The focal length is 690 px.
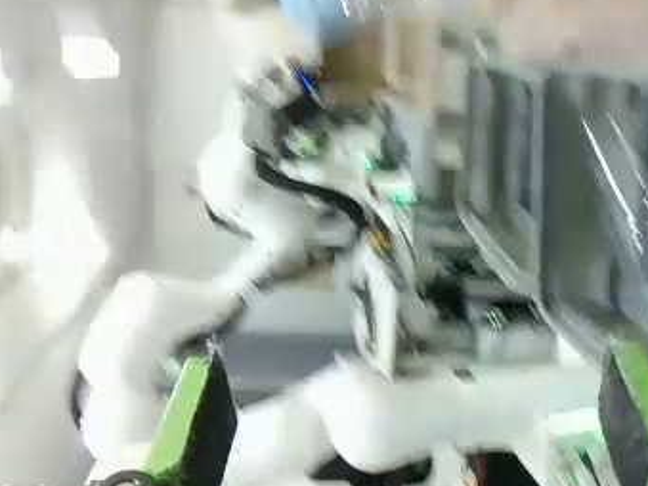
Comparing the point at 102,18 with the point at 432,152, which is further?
the point at 102,18

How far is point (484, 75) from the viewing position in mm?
818

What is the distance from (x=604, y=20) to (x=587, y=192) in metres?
0.193

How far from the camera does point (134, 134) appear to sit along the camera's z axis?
5537mm

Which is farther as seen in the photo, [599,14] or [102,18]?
[102,18]

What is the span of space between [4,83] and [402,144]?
6.360 feet

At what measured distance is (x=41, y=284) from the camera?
3549mm

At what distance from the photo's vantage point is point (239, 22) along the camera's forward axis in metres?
5.928

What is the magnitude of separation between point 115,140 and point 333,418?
14.630ft

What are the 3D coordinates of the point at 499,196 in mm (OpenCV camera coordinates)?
(228, -60, 874)

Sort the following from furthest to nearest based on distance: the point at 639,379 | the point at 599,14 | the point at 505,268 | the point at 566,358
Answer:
the point at 566,358
the point at 505,268
the point at 599,14
the point at 639,379

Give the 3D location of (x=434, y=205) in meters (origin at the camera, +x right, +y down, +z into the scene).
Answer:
(0.374, -0.125, 2.309)

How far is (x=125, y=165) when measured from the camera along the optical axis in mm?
5251

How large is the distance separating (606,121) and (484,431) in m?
0.544

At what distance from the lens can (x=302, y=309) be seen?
669.2cm

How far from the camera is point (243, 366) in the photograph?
243.46 inches

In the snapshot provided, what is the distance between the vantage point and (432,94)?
2.210 m

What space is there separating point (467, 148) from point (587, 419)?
0.421 meters

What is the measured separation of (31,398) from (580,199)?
3405 mm

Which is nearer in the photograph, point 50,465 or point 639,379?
point 639,379

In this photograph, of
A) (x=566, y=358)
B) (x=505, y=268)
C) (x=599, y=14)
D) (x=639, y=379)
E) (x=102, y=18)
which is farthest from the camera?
(x=102, y=18)

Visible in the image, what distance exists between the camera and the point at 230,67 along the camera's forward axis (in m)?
6.009

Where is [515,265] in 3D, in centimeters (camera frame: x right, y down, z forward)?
(21.0, 2.6, 74.2)
